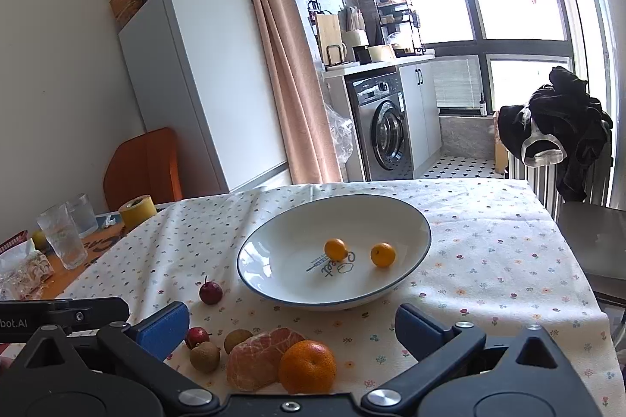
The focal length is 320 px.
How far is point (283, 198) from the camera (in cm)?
56.6
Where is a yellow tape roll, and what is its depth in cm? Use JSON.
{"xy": [138, 210], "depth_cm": 62.6}
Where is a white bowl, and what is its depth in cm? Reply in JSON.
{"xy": [284, 265], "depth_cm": 36.7}
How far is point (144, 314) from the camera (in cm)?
34.4
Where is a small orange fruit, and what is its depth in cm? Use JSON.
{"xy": [308, 364], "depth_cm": 20.5}
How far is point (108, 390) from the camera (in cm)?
5.3
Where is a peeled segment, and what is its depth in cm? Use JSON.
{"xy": [253, 360], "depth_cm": 23.6}
